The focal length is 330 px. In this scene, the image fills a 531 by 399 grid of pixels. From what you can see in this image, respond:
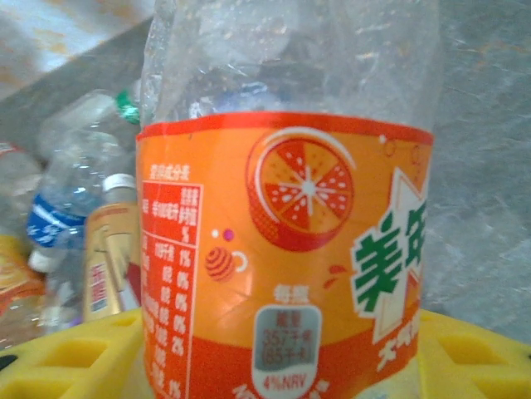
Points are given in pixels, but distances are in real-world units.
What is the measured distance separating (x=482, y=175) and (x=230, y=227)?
0.768 feet

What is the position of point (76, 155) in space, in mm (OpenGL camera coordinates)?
(-190, 41, -318)

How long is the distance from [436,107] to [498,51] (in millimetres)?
62

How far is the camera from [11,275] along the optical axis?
0.33 m

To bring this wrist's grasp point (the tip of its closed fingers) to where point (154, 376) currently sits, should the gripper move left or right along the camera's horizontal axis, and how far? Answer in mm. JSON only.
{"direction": "left", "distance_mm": 20}

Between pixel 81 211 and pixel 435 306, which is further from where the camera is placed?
pixel 81 211

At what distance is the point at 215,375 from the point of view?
4.9 cm

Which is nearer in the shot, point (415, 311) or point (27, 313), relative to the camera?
point (415, 311)

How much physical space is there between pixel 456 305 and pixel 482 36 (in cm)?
21.1

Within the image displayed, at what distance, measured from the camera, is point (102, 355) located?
2.50 inches

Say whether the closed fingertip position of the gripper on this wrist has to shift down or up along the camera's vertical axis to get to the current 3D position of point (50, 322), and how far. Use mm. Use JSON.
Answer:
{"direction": "down", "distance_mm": 86}

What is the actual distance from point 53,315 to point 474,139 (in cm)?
39.6

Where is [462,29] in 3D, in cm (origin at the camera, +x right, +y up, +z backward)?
(16.1, 13.9, -26.7)

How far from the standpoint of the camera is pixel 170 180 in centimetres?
5.3

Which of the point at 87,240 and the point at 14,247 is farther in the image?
the point at 14,247

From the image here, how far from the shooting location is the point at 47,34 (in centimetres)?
50.5

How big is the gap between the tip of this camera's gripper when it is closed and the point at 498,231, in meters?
0.19

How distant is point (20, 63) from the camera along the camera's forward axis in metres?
0.55

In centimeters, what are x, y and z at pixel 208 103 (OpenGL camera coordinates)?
(-1.1, 1.8, -6.0)

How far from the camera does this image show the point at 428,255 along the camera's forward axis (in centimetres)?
22.1

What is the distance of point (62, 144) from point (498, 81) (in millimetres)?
388

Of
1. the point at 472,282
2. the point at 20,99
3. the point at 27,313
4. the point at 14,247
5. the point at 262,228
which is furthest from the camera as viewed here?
the point at 20,99

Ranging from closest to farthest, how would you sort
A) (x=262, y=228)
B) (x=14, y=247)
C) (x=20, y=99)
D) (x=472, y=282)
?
1. (x=262, y=228)
2. (x=472, y=282)
3. (x=14, y=247)
4. (x=20, y=99)

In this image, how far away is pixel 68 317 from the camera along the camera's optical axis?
276 millimetres

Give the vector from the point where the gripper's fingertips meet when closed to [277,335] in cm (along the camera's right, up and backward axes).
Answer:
(0.1, 1.5, 4.5)

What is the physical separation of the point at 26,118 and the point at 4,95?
12.9 centimetres

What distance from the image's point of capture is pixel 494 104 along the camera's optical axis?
9.31 inches
